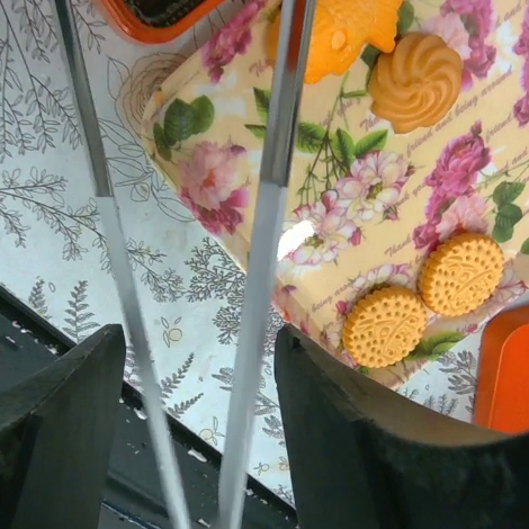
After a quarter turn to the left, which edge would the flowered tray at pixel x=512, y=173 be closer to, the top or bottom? Top
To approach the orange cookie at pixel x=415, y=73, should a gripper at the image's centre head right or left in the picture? Right
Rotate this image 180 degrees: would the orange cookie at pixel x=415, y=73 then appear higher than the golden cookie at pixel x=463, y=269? No
